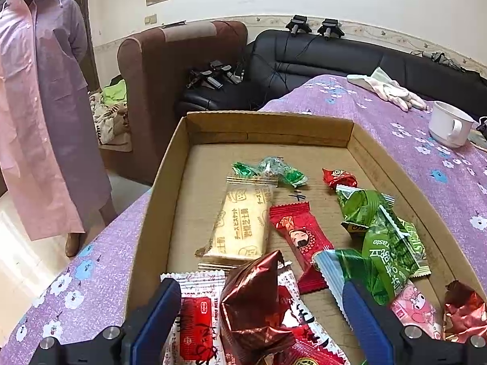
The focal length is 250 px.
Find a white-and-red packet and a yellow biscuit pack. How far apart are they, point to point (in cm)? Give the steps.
White-and-red packet: at (195, 338), depth ~ 11.1 cm
Yellow biscuit pack: at (242, 221), depth ~ 17.6 cm
Difference in the image plane ~ 6.1 cm
Depth difference = 17.6 - 11.1 = 6.5 cm
Total distance = sqrt(difference in the image plane**2 + depth difference**2) = sqrt(6.1**2 + 6.5**2) = 8.9 cm
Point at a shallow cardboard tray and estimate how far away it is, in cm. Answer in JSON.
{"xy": [264, 128], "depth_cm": 27.3}
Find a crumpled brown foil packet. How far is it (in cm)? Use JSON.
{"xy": [256, 313], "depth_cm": 10.4}
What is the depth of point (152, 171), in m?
1.332
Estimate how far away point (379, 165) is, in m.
0.234
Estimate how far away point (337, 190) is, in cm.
21.0
